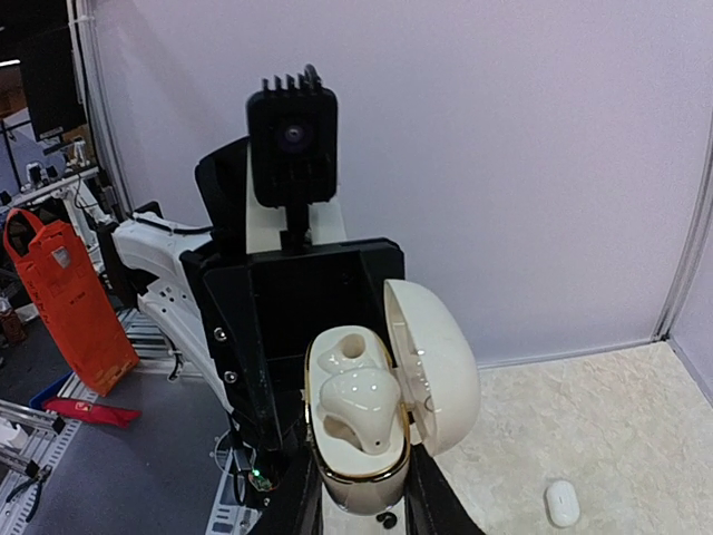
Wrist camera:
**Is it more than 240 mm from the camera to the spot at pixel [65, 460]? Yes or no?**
Yes

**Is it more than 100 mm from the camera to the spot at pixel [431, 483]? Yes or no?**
No

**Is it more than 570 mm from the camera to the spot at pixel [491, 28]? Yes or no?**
No

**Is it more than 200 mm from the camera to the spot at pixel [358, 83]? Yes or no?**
Yes

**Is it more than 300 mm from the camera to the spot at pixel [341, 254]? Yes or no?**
No

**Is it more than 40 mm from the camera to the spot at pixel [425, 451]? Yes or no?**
Yes

